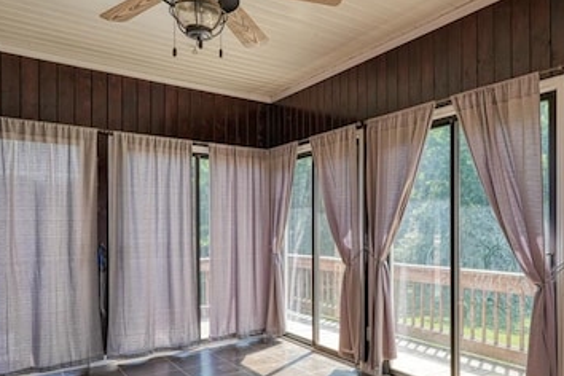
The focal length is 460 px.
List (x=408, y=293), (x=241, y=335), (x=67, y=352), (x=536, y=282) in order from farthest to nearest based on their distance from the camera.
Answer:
(x=241, y=335) > (x=67, y=352) > (x=408, y=293) > (x=536, y=282)

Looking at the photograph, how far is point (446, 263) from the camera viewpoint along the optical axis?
333 cm

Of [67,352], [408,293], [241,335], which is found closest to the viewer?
[408,293]

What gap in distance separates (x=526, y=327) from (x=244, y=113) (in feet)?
12.7

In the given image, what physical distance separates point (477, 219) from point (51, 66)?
394cm

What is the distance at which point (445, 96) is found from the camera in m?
3.24

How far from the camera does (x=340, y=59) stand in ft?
14.2

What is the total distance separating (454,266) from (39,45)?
3894 millimetres

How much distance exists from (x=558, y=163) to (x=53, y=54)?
4261mm

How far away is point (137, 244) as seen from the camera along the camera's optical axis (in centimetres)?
475

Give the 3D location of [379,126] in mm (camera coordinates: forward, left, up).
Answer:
(3781, -835, 505)

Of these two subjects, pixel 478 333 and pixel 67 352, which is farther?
pixel 67 352

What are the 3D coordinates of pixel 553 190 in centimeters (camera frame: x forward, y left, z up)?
(250, -162, -1)

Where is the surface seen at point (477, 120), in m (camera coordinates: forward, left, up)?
(2.90, -1.30, 0.45)

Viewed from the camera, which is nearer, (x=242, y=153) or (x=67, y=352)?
(x=67, y=352)

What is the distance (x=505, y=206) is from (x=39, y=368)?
4097 mm

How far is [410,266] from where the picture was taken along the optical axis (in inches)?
146

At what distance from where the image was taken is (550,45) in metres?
2.57

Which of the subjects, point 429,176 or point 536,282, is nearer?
point 536,282

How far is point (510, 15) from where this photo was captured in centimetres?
282

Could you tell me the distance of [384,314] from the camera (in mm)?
3678

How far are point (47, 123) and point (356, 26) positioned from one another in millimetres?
2821

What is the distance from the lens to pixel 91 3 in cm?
357
